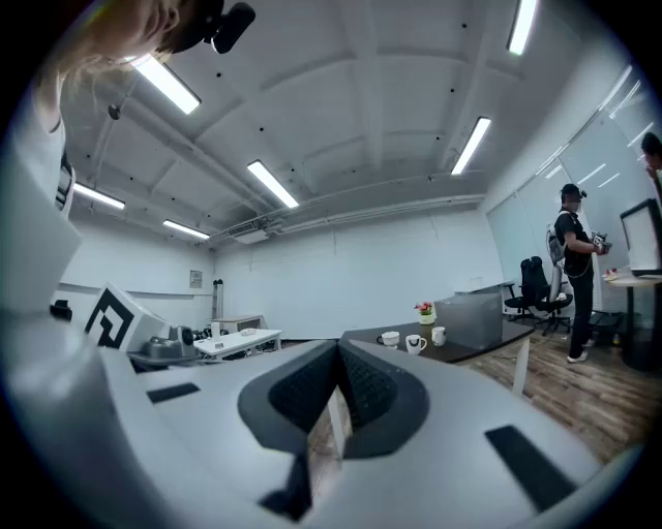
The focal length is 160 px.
What distance is the spot at pixel 258,162 from the camera at?
Answer:
Roughly 5.4 feet.
Is the basket at 468,319 more remote from the camera than the spot at pixel 355,136?
Answer:
No.
How far away from the viewer does the cups at 414,344 sit?
Answer:
The depth is 2.3 feet.
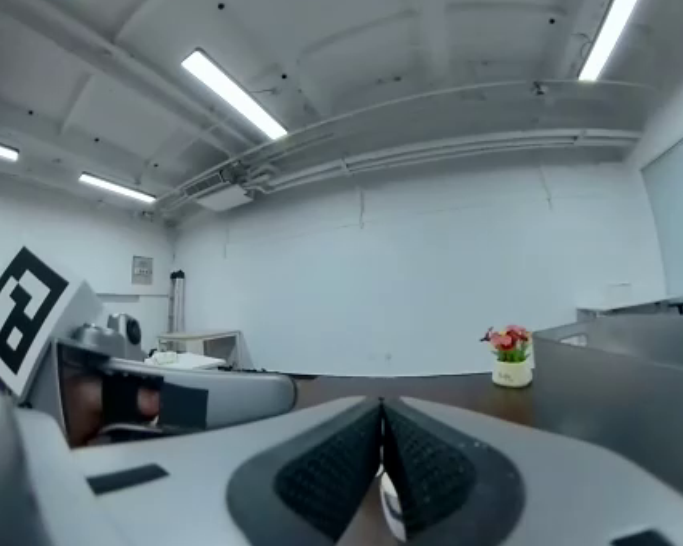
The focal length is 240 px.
What distance is the spot at pixel 561,330 from the camera at?
Answer:
Roughly 1.0 feet.
Is the spot at pixel 462,282 more remote from the camera than the spot at pixel 215,409?
Answer:
Yes.
How far away from the viewer does the spot at pixel 308,346 sit?
Answer:
The depth is 11.0 feet.
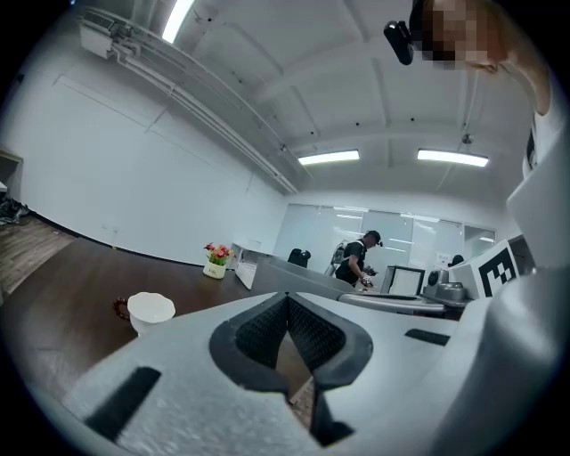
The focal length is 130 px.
What distance is the spot at pixel 300,224 from the camera at?
Answer:
Roughly 11.8 feet.
Is the spot at pixel 377,229 more remote from the camera than the spot at pixel 272,218?
Answer:
No.
How far away from the viewer does the spot at pixel 261,196 sit?
Answer:
The depth is 11.7 feet.
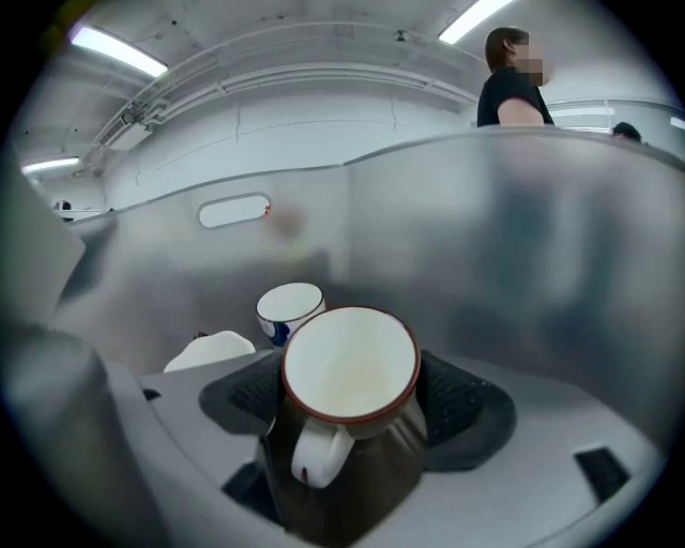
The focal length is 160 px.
What distance is the spot at pixel 255,181 from the camera at?
Answer:
Roughly 1.4 feet.
How far away from the viewer does the spot at pixel 264,240 sit?
Answer:
The depth is 1.6 feet.
